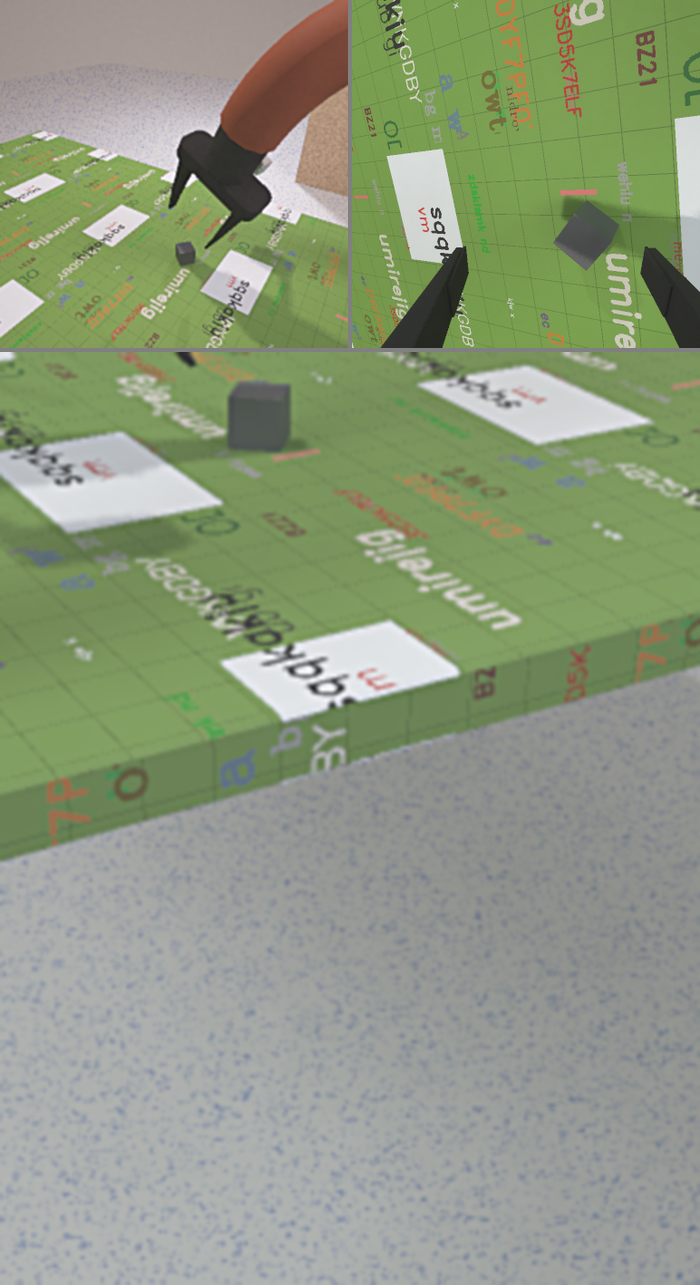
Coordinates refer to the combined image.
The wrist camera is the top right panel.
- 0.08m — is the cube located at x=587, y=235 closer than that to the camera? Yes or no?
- No.
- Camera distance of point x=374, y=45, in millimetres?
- 255mm.
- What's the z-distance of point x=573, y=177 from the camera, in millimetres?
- 190mm.
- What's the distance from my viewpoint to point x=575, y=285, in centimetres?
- 20.9cm.
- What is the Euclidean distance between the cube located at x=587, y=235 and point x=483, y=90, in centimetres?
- 13.2cm.
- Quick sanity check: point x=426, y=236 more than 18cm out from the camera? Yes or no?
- Yes.
